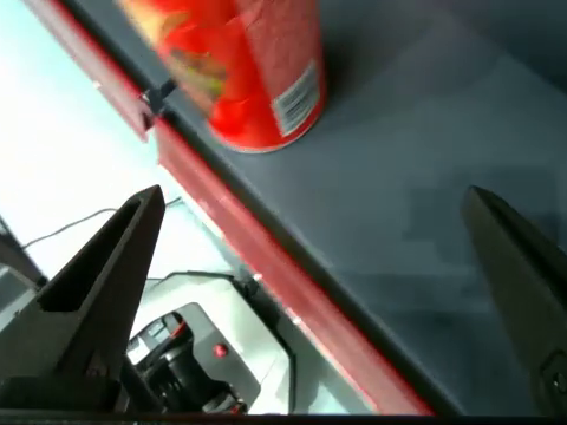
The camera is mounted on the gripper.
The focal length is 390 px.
Query: Can you measure the spot at (318, 263) to the spot at (182, 28) in centimeters?
Result: About 11.4 cm.
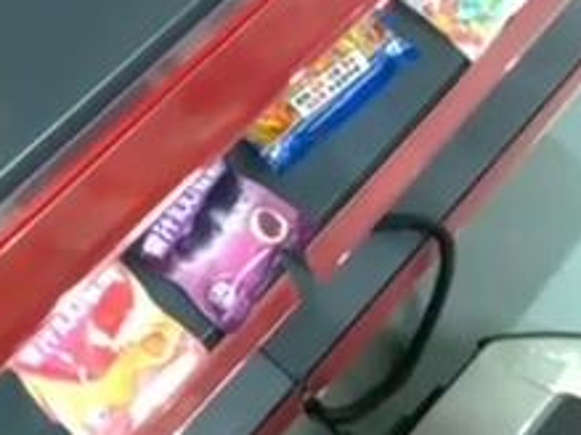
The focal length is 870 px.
Query: Can you measure the spot at (510, 271) to the spot at (454, 335) in centimeters?
Result: About 12.4 cm.
